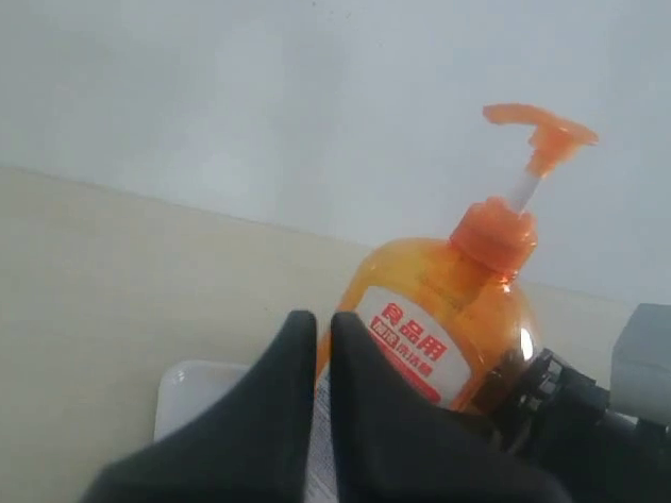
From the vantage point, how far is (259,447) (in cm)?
6.3

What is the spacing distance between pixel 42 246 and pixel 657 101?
76.1 cm

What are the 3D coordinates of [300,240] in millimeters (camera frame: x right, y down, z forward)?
(-48, -15, 713)

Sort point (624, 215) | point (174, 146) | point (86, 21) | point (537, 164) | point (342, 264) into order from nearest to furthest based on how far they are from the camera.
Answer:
point (537, 164)
point (86, 21)
point (174, 146)
point (342, 264)
point (624, 215)

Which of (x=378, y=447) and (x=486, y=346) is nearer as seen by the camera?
(x=378, y=447)

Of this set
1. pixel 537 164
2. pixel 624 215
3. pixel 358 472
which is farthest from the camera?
pixel 624 215

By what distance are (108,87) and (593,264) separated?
75.0cm

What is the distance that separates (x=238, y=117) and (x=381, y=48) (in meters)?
0.184

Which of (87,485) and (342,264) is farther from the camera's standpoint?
(342,264)

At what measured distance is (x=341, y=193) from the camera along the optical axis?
696 millimetres

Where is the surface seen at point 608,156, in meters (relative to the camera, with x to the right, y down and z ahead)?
(0.381, -0.133, 0.735)

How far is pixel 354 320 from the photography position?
0.109 meters

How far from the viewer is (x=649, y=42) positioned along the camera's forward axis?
2.112ft

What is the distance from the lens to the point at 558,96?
66.7 cm

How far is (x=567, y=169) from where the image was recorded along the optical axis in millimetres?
736

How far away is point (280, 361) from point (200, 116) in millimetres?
563

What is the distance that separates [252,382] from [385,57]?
1.895 feet

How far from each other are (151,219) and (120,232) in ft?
0.173

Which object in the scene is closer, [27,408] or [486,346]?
[486,346]

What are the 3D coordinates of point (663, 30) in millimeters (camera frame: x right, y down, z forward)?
(401, -271, 637)

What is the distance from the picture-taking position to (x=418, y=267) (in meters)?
0.252

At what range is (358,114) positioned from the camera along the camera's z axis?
2.086ft

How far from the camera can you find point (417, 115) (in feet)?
2.130
